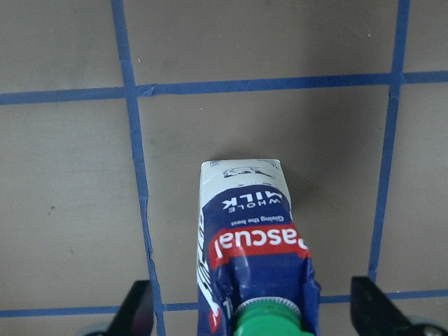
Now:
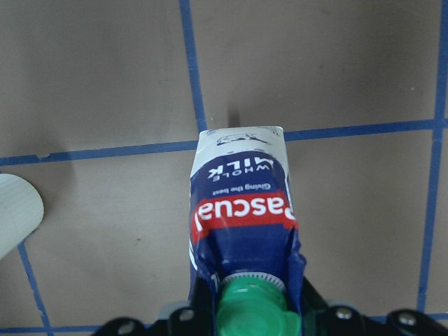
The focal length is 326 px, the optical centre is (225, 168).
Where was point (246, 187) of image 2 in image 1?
moved
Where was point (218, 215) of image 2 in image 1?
moved
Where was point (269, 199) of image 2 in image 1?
moved
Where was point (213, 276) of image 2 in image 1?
moved
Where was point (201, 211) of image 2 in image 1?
moved
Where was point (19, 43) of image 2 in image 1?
out of view
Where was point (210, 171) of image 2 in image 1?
moved
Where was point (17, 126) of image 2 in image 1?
out of view
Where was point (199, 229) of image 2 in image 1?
moved
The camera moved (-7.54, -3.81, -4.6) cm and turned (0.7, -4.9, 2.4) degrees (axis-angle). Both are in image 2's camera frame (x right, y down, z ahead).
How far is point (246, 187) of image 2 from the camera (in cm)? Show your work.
In image 1: it moved, so can't triangulate
Depth ≈ 14.9 cm
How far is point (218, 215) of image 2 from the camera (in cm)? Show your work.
In image 1: it moved, so can't triangulate
Depth ≈ 13.9 cm
